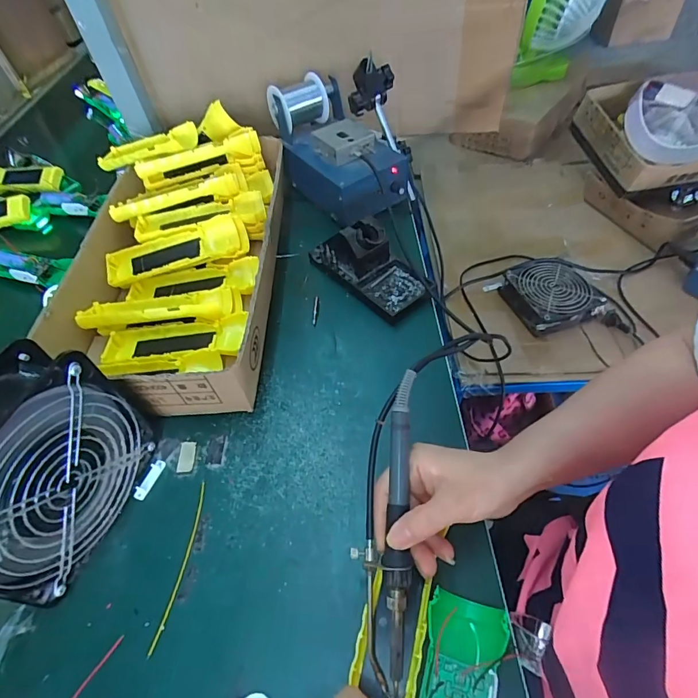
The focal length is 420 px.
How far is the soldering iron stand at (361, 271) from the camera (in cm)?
50.3
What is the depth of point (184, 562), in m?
0.339
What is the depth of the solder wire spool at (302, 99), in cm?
61.3
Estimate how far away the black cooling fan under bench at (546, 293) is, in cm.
69.1
